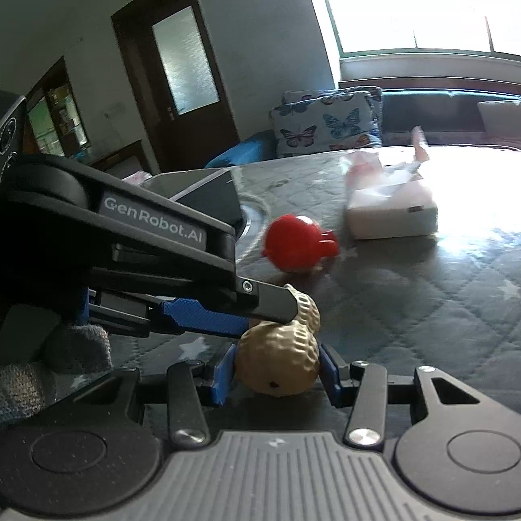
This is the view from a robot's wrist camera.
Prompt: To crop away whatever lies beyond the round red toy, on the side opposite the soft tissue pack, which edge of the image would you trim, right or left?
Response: left

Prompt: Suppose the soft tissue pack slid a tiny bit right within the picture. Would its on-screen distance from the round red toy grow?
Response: yes

